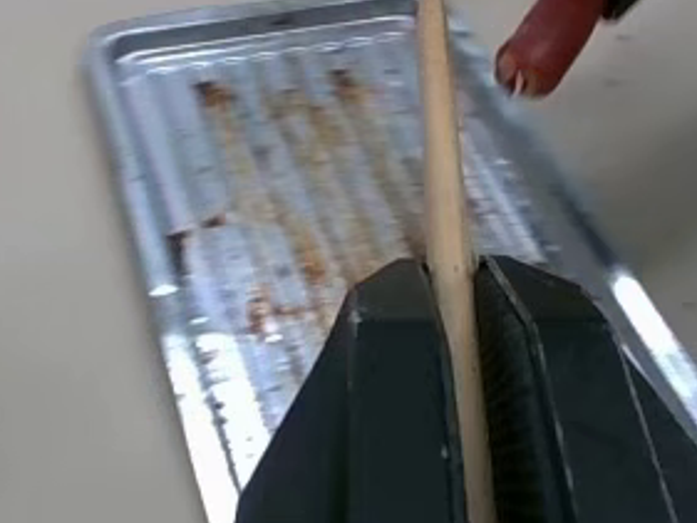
> The tray @ (150, 164) vs the point @ (445, 164), which is nearer the lens?
Closer: the point @ (445, 164)
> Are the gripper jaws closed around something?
Yes, a wooden stick.
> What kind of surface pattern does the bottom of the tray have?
It has parallel ridges with brownish stains over them.
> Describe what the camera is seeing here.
Dark gripper jaws hold a light wooden stick over a shiny, stained metal tray on a pale surface, with a rounded red object near the top right.
